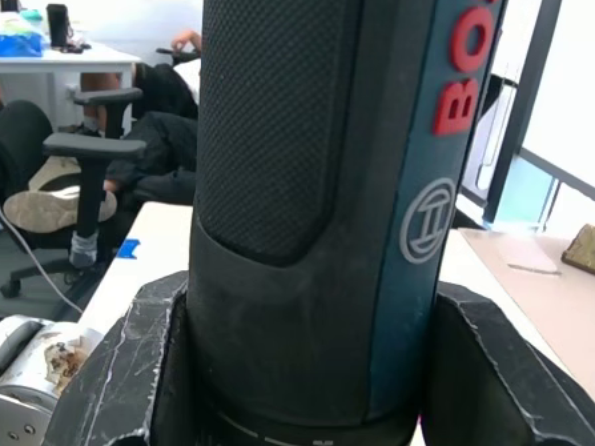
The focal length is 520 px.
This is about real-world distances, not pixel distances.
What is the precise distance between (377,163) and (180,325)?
0.037m

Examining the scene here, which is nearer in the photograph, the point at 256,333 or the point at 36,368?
the point at 256,333

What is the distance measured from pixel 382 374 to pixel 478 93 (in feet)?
0.123

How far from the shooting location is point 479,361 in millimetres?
67

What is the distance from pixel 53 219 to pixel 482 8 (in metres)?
1.428

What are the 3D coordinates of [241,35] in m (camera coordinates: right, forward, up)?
(-0.006, 0.059, 0.021)

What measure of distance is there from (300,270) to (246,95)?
0.070 feet

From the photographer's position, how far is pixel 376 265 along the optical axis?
6.2cm

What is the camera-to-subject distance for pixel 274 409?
0.070m

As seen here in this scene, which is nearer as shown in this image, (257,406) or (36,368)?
(257,406)

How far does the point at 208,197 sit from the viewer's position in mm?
67

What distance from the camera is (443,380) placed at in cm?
7.6

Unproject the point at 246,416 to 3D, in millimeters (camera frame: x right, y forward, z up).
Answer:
(-7, 72, -27)

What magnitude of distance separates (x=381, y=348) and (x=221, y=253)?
0.024 metres

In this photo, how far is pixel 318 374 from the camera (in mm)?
67

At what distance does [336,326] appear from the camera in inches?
2.53

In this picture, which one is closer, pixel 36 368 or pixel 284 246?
pixel 284 246

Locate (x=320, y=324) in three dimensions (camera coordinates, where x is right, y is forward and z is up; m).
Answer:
(0.003, 0.064, -0.012)

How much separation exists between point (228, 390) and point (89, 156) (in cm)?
122.8

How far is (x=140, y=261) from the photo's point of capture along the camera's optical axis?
495 millimetres

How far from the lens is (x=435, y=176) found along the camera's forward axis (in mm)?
62
